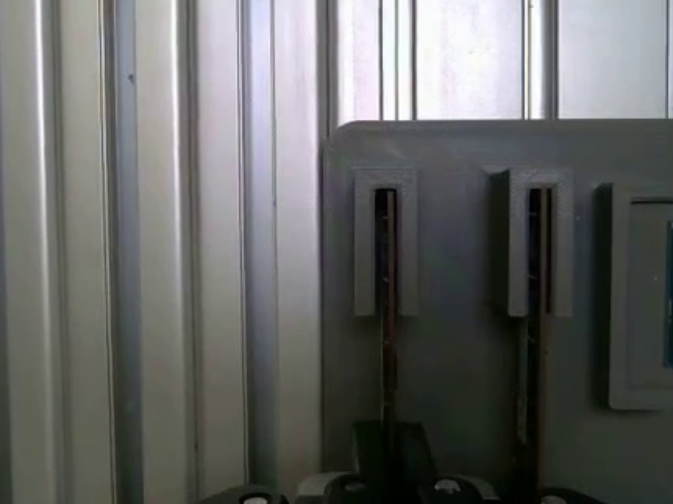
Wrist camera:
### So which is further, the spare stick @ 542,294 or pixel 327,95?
Pixel 327,95

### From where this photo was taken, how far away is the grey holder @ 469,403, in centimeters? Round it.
~17 centimeters

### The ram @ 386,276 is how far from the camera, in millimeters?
~159 millimeters

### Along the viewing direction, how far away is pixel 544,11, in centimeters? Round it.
~17 centimeters

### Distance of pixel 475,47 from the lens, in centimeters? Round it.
~17 centimeters

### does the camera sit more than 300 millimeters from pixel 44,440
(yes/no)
No

